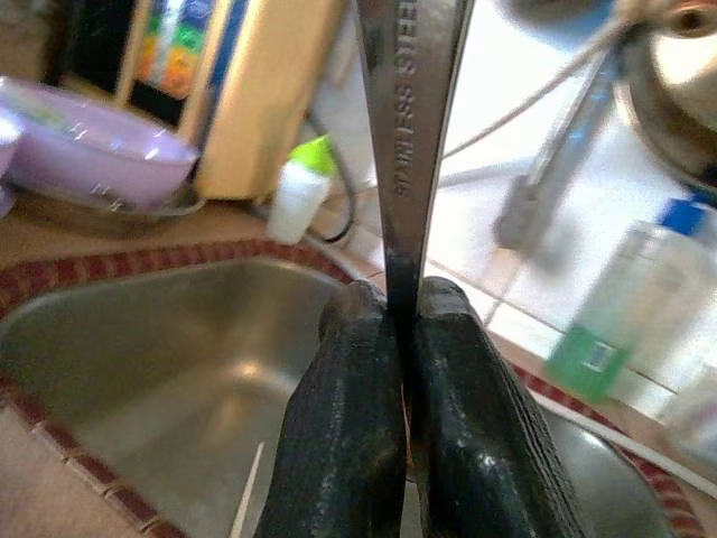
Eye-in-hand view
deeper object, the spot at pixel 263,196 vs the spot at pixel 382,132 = the spot at pixel 263,196
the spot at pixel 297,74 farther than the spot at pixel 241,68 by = 75 millimeters
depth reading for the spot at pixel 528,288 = 483 millimeters
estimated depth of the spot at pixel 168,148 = 390 millimeters
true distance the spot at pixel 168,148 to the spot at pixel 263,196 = 153 millimeters
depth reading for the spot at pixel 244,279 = 429 millimeters
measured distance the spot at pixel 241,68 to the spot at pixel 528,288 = 358 millimeters
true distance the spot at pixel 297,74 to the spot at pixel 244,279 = 220 millimeters
